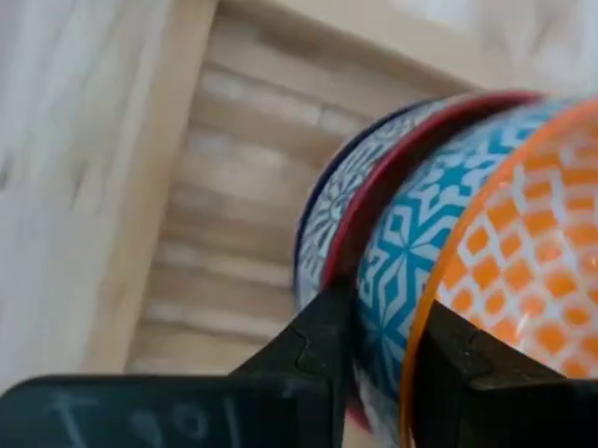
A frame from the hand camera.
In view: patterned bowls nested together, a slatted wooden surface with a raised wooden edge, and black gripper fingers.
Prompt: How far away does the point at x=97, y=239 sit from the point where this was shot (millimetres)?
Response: The camera is 178 mm from the point at x=97, y=239.

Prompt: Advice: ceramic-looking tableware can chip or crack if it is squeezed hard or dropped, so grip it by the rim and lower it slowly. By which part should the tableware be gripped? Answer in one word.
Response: Rim

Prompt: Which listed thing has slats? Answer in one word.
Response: Surface

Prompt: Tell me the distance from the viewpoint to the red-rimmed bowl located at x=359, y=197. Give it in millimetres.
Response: Estimated at 97 mm.

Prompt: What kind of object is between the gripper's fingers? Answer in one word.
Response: Bowl

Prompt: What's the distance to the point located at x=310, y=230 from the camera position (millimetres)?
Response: 114 mm from the camera.

